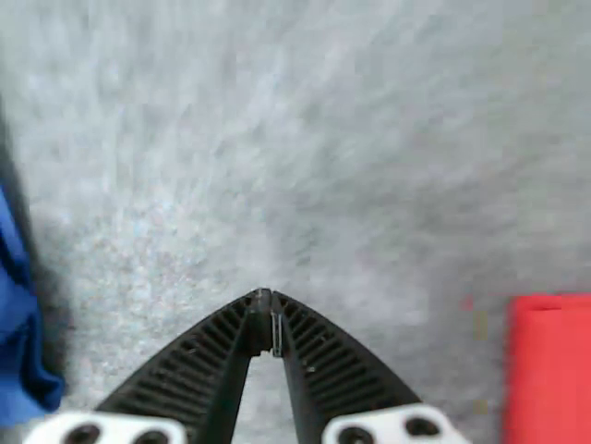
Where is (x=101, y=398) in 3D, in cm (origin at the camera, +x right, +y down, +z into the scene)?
(-6.8, 6.6, 15.5)

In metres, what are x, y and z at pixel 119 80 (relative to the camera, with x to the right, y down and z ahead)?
(-0.045, -0.038, 0.115)

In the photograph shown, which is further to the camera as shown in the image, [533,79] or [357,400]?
[533,79]

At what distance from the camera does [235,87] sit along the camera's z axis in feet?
0.38

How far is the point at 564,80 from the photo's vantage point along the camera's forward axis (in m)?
0.12

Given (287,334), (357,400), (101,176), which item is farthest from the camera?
(101,176)

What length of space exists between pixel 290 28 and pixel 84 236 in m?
0.09

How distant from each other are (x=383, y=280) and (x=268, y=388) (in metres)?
0.06

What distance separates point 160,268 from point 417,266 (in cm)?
8.2

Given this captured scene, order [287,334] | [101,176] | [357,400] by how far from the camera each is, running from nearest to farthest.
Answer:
[357,400], [287,334], [101,176]

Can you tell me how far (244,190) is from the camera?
126mm

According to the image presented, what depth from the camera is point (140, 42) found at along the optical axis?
11.2cm

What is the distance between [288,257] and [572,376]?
4.10 inches

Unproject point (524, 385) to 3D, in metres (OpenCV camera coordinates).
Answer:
(0.081, 0.057, 0.144)

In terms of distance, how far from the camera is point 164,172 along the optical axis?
12.4cm

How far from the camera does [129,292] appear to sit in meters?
0.14

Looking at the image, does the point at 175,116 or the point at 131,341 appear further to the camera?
the point at 131,341

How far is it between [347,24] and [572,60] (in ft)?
0.20

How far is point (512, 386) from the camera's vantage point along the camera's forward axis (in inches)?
5.80

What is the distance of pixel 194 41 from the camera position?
112 mm

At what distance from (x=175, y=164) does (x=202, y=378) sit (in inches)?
2.46

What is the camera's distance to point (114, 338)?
0.473 ft

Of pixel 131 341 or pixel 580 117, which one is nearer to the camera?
pixel 580 117
